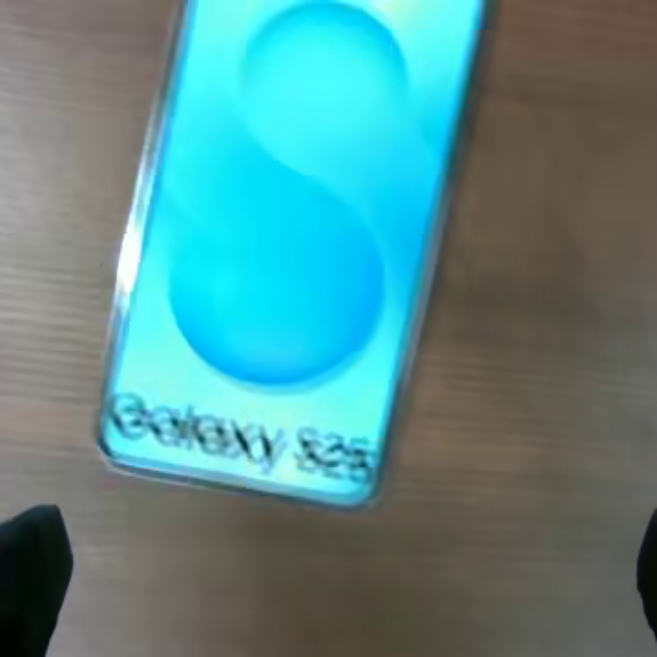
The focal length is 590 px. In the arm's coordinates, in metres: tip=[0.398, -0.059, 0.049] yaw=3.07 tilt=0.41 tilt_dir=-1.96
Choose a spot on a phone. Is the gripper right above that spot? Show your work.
Phone: at (291, 256)
Spot straight below the gripper: (331, 451)
Offset right in the image ≈ -0.009 m
Offset up in the image ≈ 0.048 m
Image right, in the arm's axes = (cos(yaw), sin(yaw)) = (cos(3.07), sin(3.07)) = (-0.997, 0.072)
Image up, in the arm's axes = (-sin(yaw), cos(yaw)) = (-0.072, -0.997)
Move = offset right × image right + offset up × image up = -0.009 × (-0.997, 0.072) + 0.048 × (-0.072, -0.997) = (0.006, -0.049) m
Goal = tip + move = (0.398, -0.059) + (0.006, -0.049) = (0.404, -0.108) m
Length of the move = √(0.006² + (-0.049)²) = 0.049 m
Lined up (within 0.02 m)? 0.049 ≥ 0.02, so no
